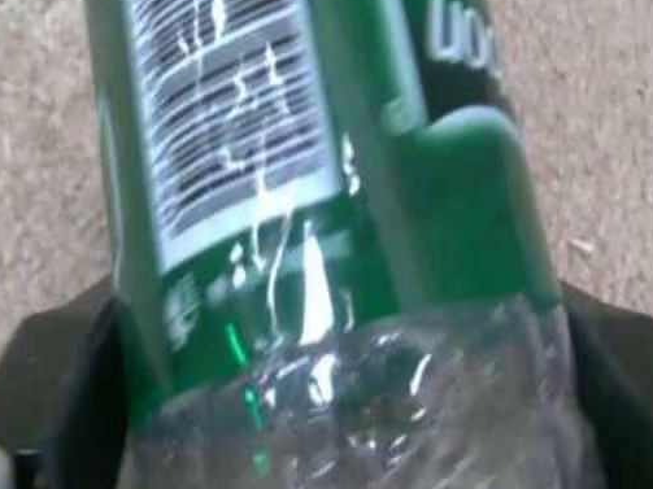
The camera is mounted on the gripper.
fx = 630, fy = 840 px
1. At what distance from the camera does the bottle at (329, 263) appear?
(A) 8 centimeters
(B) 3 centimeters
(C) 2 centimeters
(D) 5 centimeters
A
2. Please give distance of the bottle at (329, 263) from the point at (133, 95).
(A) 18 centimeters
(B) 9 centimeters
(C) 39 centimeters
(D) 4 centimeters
D
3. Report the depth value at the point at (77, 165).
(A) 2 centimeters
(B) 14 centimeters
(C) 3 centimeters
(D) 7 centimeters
B
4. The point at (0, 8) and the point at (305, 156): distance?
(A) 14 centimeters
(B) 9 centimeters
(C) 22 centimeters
B
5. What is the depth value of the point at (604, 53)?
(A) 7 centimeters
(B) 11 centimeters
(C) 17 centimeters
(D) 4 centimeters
C
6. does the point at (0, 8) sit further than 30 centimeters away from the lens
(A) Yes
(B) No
B
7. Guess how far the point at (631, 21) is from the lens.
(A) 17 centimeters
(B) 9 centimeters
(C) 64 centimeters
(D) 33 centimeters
A
